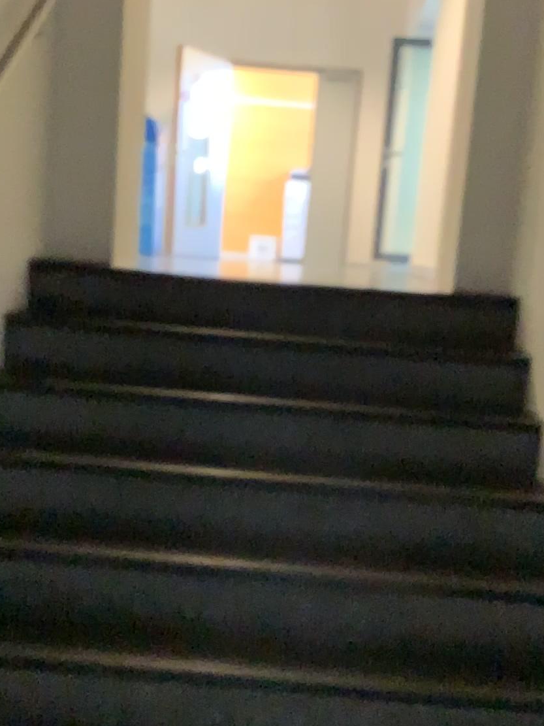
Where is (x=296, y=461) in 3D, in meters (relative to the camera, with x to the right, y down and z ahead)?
(0.07, 0.28, 3.03)

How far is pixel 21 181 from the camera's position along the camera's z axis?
3.42 m

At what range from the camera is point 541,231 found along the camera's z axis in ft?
10.7

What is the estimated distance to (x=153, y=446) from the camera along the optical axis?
302 cm

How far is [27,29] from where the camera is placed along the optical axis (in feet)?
11.2

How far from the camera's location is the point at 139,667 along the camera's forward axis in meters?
2.38

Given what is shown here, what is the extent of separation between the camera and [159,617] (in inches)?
98.8

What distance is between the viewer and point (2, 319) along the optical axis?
10.8ft

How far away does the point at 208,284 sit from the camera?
3.62 m

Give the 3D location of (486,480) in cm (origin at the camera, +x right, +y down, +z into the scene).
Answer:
(61, 34, 299)

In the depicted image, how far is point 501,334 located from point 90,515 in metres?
1.55

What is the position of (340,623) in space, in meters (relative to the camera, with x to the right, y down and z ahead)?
(0.17, 0.63, 2.53)

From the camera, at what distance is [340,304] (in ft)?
11.8

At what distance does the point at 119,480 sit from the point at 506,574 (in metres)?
1.07
